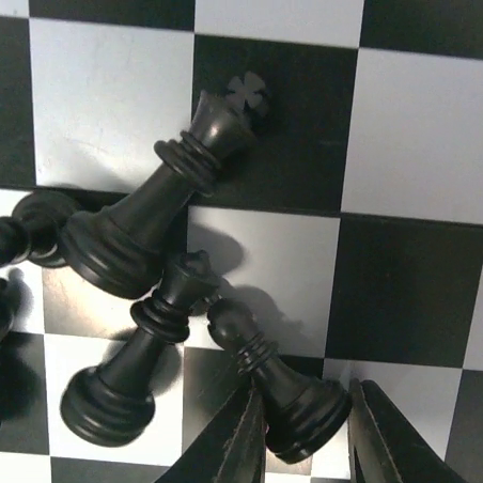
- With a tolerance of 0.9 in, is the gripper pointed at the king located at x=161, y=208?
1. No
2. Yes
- 1
